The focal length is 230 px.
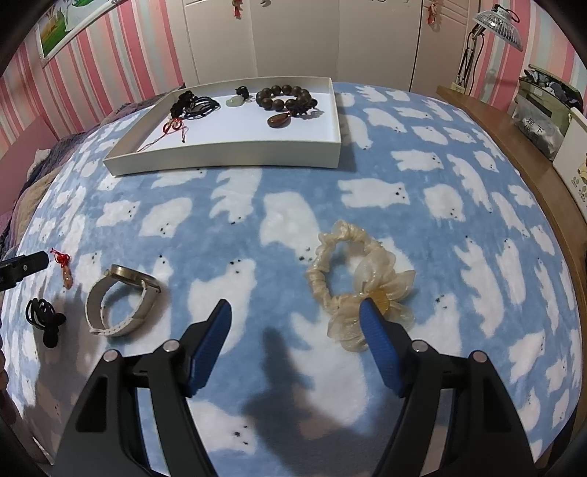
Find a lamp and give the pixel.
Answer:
(499, 22)

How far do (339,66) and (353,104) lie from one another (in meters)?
0.827

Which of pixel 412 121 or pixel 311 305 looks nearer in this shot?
pixel 311 305

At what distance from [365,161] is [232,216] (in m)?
0.160

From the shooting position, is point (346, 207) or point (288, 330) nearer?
point (288, 330)

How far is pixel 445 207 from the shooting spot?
20.1 cm

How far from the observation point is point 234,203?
0.209 m

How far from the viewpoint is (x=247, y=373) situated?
0.130 meters

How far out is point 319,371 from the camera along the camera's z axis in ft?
0.428

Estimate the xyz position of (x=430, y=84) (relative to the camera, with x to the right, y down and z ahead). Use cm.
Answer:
(74.2, -85.0, 83.1)

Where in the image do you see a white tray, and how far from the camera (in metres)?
(228,156), 0.226 metres

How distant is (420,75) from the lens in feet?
2.644

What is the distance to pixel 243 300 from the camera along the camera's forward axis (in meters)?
0.158

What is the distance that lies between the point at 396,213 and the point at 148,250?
0.240 m

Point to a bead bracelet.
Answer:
(286, 98)

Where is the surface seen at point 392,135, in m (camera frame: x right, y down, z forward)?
(0.138, -0.149, 0.272)

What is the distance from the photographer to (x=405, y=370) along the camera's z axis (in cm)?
6.5

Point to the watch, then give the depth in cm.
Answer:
[121,300], 15.5 cm

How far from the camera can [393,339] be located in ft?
0.258

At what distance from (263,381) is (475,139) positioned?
48.4cm

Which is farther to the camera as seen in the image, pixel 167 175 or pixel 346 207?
pixel 167 175

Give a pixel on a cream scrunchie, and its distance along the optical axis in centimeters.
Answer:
[356,278], 13.8 centimeters
